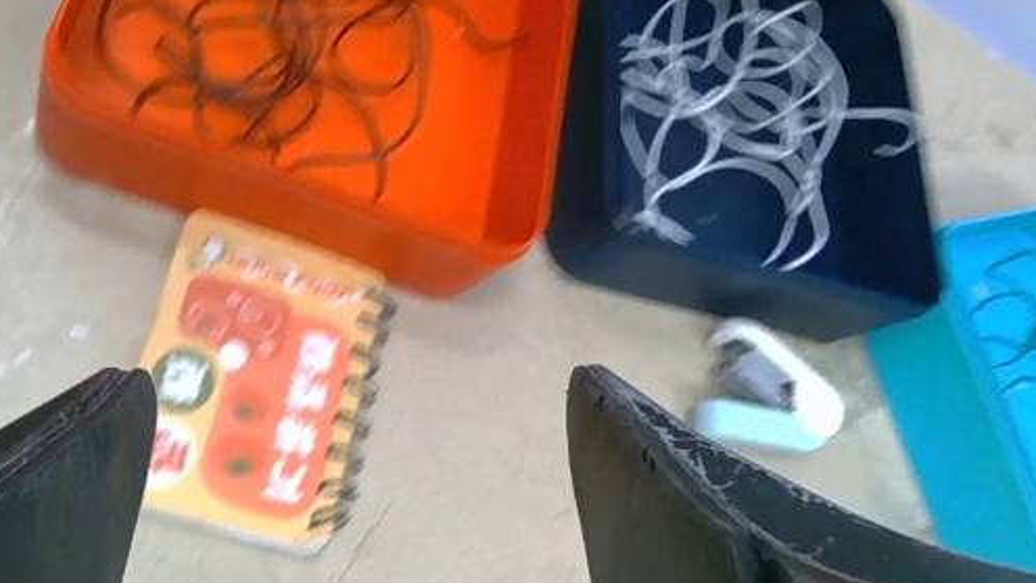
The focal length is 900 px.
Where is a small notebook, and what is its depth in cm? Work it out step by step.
Pixel: (264, 341)
Edge pixels: (217, 527), (303, 246)
Apparent span = sqrt((303 - 217)^2 + (527 - 246)^2) = 294 px
Actual span: about 10.5 cm
Depth = focal length * actual span / apparent span = 900 * 10.5 / 294 = 32.1 cm
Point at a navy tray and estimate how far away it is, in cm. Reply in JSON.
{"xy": [665, 268], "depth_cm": 37.5}
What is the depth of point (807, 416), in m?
0.40
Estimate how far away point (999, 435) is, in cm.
40.8
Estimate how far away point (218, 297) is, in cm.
32.4
